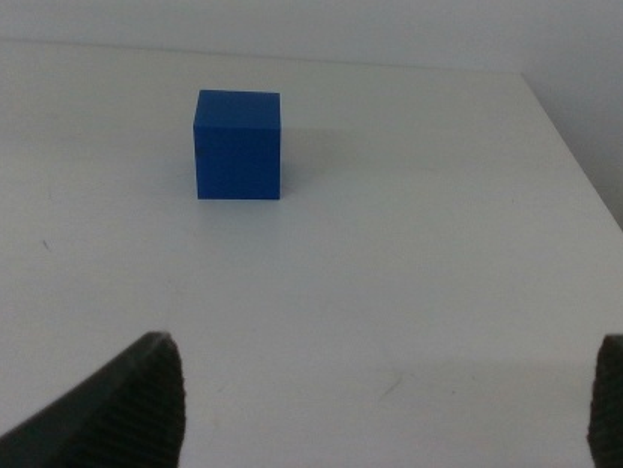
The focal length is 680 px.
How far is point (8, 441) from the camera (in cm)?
8.0
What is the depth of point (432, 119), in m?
0.57
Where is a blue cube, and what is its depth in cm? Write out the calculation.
Pixel: (238, 114)
Edge pixels: (195, 144), (279, 144)
Size in pixels = 279 - 195 = 84 px
True size: about 5.0 cm
Depth = focal length * true size / size in pixels = 680 * 5.0 / 84 = 40.5 cm
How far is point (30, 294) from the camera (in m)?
0.34
